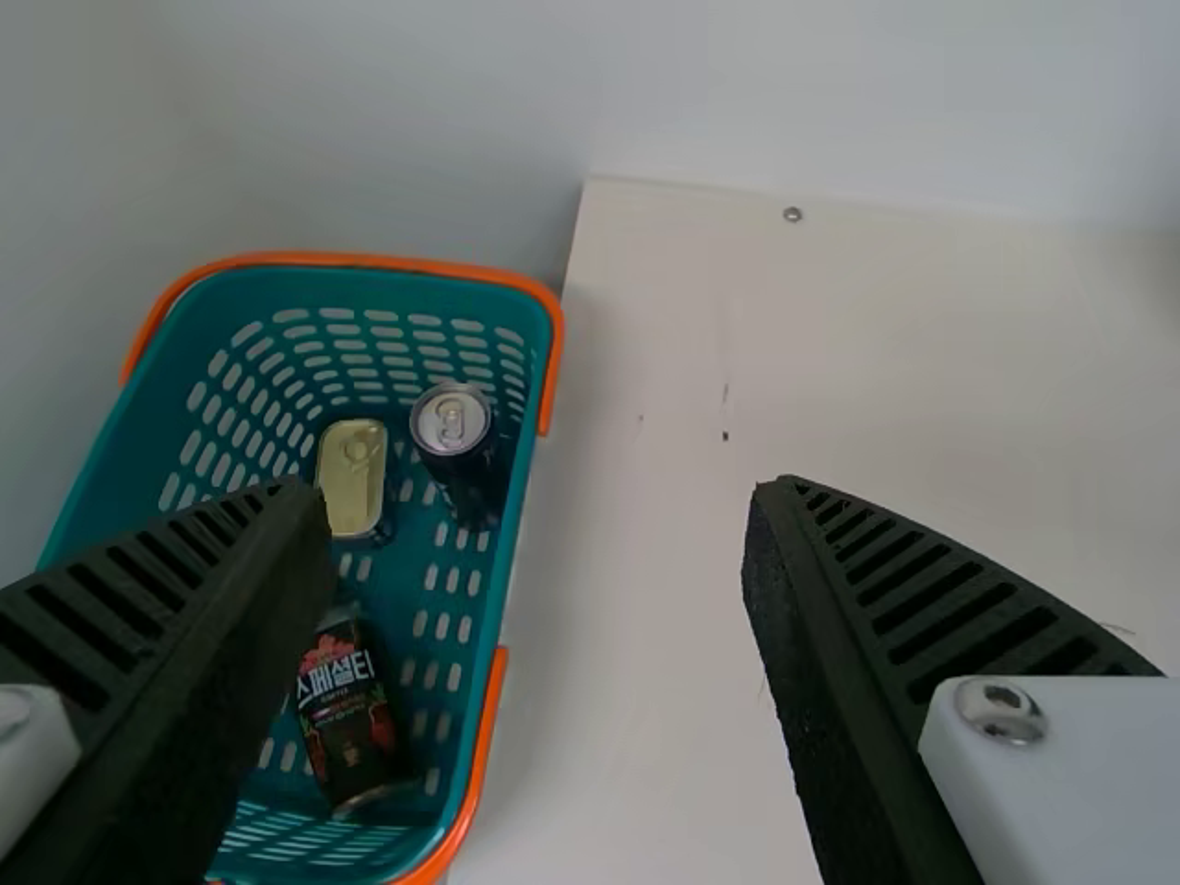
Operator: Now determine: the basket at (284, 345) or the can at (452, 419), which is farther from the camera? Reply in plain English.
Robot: Looking at the basket at (284, 345) and the can at (452, 419), the one further back is the basket.
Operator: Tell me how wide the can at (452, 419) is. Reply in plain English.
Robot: A grasp on the can at (452, 419) requires a jaw opening of about 1.9 inches.
